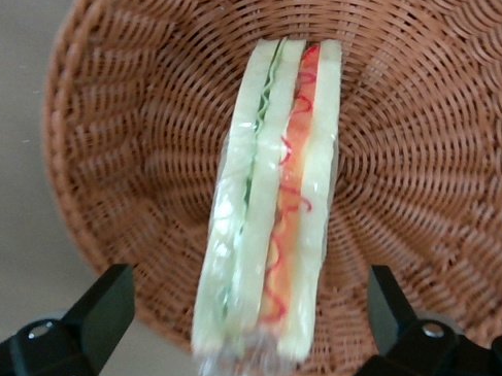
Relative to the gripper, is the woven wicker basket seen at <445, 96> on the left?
Nope.
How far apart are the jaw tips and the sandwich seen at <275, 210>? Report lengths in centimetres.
Around 2.6 centimetres.
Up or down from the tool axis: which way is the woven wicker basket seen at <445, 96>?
Up.
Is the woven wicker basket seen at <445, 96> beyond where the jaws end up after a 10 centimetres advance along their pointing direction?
Nope.
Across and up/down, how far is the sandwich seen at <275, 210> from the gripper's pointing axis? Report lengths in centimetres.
Right 0.9 centimetres and up 2.3 centimetres.
